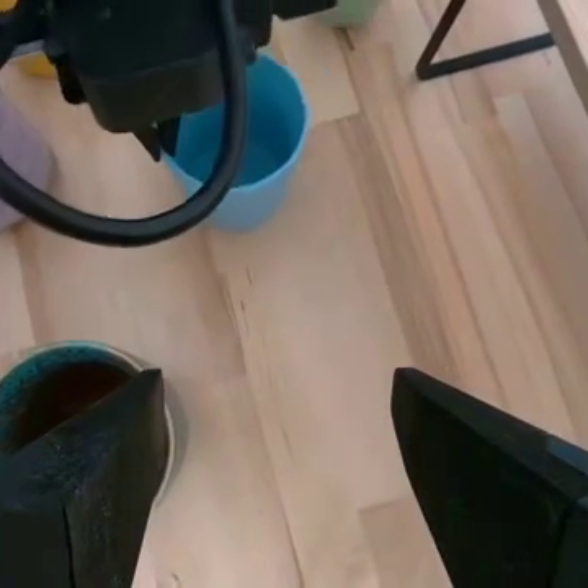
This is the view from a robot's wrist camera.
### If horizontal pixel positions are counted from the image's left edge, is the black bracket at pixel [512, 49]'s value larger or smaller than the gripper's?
Larger.

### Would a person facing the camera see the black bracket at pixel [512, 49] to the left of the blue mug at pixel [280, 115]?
Yes.

